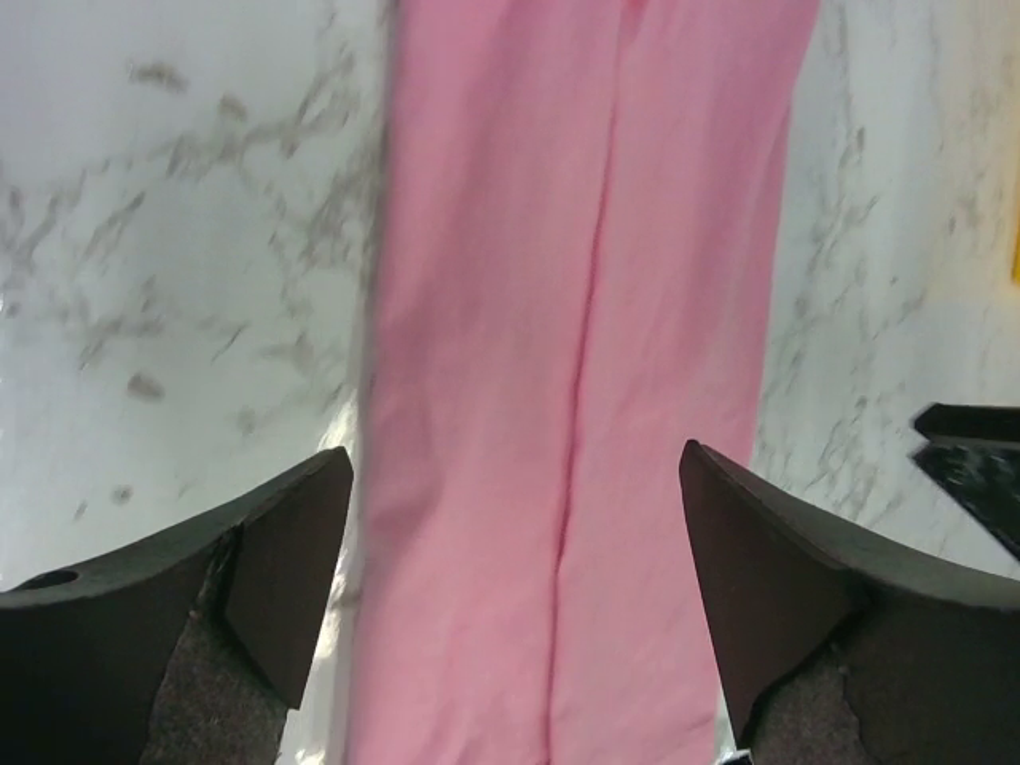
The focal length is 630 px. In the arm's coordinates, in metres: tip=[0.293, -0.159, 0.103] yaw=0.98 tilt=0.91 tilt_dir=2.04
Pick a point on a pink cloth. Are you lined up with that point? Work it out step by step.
Pink cloth: at (590, 147)
Where the gripper would land, going straight down: (380, 411)
Offset right in the picture ≈ 0.095 m
Offset up in the picture ≈ 0.103 m
Picture right, in the arm's axes = (cos(yaw), sin(yaw)) = (cos(0.98), sin(0.98)) = (0.557, 0.830)
Picture up, in the arm's axes = (-sin(yaw), cos(yaw)) = (-0.830, 0.557)
Move = offset right × picture right + offset up × picture up = 0.095 × (0.557, 0.830) + 0.103 × (-0.830, 0.557) = (-0.033, 0.136) m
New position = tip + move = (0.293, -0.159) + (-0.033, 0.136) = (0.260, -0.023) m
Length of the move = √((-0.033)² + 0.136²) = 0.140 m
Lined up (within 0.02 m)? 0.140 ≥ 0.02, so no
